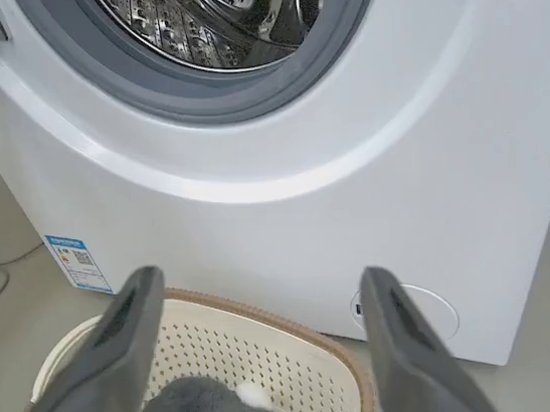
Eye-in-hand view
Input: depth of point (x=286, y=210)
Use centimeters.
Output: Close to 48.9 centimeters.
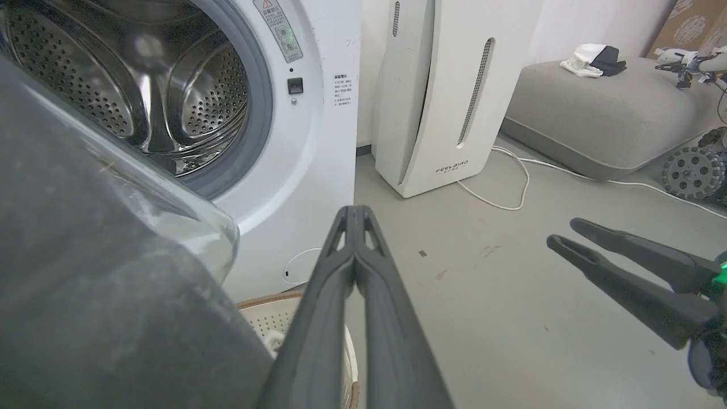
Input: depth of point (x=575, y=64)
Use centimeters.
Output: Close to 107.2 centimeters.
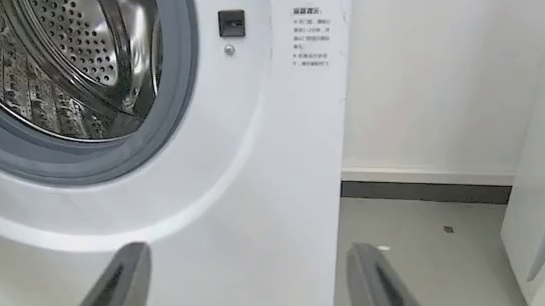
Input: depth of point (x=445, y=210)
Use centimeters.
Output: Close to 102.5 centimeters.
